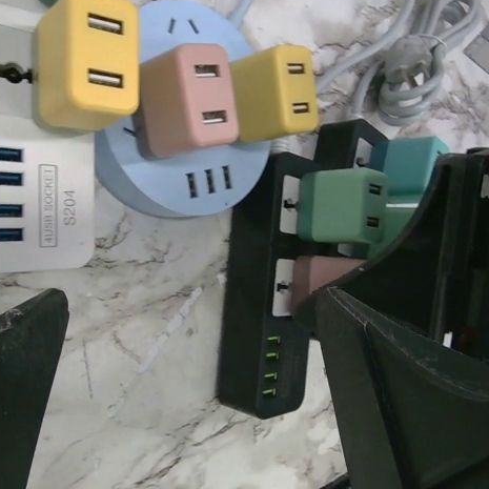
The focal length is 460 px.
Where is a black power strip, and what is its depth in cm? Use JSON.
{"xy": [262, 363], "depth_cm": 26.3}
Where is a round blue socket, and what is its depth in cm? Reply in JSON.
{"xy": [157, 184], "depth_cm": 22.1}
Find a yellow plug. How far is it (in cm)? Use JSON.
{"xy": [88, 47], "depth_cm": 14.7}
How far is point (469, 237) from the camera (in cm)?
18.2
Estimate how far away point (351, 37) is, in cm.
35.8
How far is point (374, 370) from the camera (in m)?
0.100
